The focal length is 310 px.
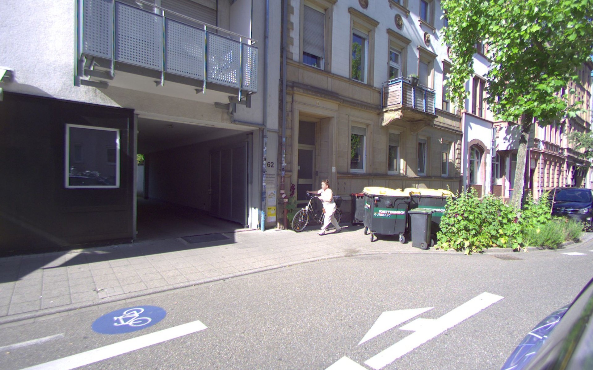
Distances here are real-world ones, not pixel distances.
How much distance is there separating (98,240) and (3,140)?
2.31m

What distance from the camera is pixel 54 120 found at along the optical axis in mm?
5676

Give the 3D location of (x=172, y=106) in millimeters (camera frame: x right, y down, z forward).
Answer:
(-2778, -1661, 7073)

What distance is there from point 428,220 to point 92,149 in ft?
24.9

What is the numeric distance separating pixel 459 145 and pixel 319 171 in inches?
378

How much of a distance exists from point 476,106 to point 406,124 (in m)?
7.82

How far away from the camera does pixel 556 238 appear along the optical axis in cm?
745

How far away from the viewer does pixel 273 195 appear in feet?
29.3

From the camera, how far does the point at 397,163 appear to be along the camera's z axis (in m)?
13.3

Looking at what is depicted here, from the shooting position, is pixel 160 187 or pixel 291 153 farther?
pixel 160 187

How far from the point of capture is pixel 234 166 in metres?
9.59

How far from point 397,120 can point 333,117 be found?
12.3 ft

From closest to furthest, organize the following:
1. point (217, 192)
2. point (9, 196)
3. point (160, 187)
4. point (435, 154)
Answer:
1. point (9, 196)
2. point (217, 192)
3. point (435, 154)
4. point (160, 187)

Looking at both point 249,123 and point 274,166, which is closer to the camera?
point 249,123

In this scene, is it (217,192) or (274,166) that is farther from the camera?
(217,192)

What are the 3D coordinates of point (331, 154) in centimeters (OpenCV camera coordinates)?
(132, -86, 1034)

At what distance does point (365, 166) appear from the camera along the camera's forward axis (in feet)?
38.5

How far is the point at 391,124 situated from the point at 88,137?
10300 millimetres

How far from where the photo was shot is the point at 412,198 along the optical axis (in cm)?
822

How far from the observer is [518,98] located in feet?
27.4

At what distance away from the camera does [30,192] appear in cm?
553

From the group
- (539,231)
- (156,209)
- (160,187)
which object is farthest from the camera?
(160,187)

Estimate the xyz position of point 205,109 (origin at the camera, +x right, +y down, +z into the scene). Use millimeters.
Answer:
(-2146, -1713, 7579)
